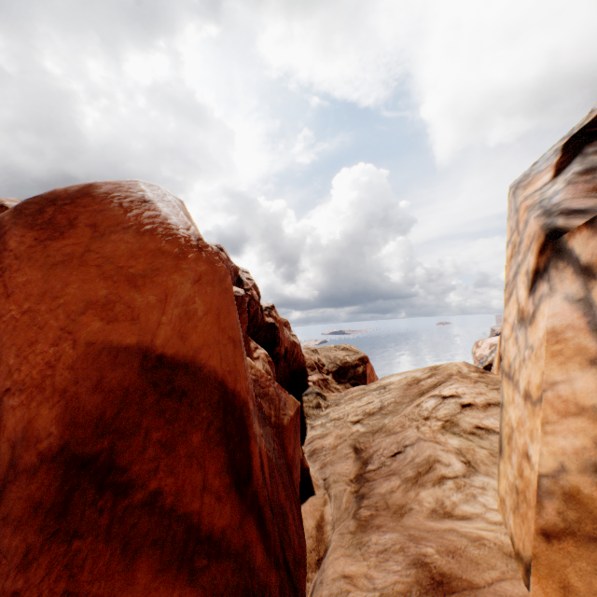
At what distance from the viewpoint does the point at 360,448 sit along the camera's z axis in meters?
12.2

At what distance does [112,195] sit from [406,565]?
7.47 metres

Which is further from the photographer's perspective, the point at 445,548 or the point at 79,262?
the point at 445,548

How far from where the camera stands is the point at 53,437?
1303 mm

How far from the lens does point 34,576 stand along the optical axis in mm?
1055

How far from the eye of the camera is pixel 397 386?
16.2 meters

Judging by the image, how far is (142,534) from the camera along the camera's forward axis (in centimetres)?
120

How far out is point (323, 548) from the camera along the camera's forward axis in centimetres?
805

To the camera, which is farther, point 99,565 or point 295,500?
point 295,500

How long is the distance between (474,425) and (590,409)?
26.1 feet

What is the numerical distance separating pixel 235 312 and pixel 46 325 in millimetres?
1039

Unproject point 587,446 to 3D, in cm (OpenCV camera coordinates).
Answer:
(366, 187, 379)

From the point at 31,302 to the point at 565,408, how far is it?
6026mm

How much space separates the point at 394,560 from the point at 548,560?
117 inches

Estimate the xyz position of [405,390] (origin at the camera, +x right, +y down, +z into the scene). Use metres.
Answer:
(5.47, 4.70, 15.27)

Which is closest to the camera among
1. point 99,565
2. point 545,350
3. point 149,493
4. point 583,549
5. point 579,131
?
point 99,565

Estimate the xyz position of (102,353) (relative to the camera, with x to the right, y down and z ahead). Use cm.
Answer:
(-99, 28, 151)

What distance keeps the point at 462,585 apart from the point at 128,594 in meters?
6.17

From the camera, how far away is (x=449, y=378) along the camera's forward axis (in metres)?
14.3

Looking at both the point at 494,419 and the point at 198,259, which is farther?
the point at 494,419

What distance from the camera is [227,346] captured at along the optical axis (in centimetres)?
186

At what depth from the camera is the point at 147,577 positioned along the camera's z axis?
3.77 feet

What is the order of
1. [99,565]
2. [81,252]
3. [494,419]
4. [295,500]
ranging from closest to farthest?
[99,565] < [81,252] < [295,500] < [494,419]
